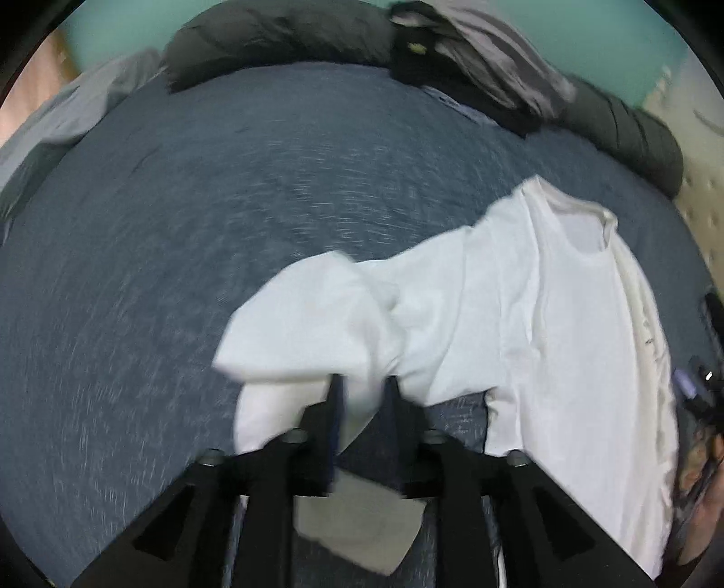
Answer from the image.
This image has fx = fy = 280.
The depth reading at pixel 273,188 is 26.6 cm.
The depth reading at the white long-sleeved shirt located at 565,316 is 23.3 cm.
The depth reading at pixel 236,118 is 33.7 cm.
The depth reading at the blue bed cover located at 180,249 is 21.9 cm.
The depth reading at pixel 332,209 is 26.0 cm.
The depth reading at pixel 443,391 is 18.4 cm.
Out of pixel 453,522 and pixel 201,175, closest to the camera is pixel 453,522.
